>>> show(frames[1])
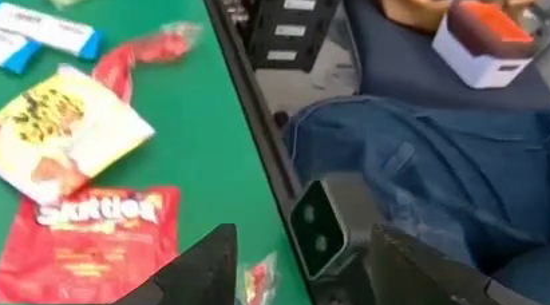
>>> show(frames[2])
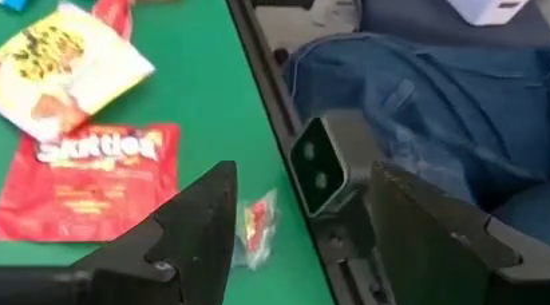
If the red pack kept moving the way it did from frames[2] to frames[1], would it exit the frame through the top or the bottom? the bottom
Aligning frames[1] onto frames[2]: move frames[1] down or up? up
